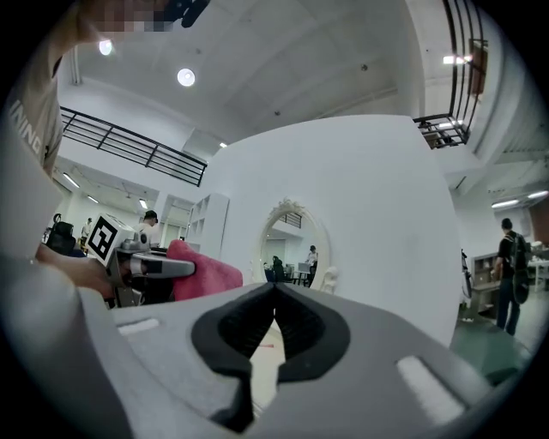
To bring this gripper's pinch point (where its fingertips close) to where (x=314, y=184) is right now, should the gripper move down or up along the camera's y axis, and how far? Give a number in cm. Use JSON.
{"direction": "up", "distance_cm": 28.0}

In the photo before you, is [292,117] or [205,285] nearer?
[205,285]

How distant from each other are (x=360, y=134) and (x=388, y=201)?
525 mm

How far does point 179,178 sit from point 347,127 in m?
3.965

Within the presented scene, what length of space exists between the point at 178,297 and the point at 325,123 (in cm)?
136.4

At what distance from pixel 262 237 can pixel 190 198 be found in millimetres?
3227

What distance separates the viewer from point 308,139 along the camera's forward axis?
102.6 centimetres

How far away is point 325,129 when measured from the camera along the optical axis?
0.926 meters

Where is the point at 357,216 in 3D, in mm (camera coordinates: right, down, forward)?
(444, -4, 638)

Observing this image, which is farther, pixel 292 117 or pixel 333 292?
pixel 292 117

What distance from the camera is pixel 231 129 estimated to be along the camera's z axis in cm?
435.6

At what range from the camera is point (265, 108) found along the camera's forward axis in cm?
387.5

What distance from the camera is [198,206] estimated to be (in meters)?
1.954

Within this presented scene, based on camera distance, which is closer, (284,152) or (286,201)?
(286,201)

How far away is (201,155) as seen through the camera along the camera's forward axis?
155.08 inches

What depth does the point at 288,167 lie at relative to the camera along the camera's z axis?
1.091 metres

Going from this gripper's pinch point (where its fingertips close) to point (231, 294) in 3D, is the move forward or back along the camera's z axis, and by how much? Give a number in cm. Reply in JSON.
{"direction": "back", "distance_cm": 2.6}

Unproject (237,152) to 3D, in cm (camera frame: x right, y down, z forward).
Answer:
(-69.1, -116.2, 211.8)

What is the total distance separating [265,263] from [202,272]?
83.2cm

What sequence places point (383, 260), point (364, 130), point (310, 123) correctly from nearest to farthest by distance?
point (383, 260)
point (364, 130)
point (310, 123)

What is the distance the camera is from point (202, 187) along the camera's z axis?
312.6cm

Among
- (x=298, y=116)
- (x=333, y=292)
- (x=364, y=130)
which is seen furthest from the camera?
(x=298, y=116)

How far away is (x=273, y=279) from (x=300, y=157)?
101.4cm

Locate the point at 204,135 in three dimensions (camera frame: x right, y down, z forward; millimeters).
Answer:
(-2652, -3060, 3976)

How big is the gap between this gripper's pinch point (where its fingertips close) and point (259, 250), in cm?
94.1

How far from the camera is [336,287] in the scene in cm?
60.7

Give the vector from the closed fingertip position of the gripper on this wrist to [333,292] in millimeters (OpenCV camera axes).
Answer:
(311, 349, 490)
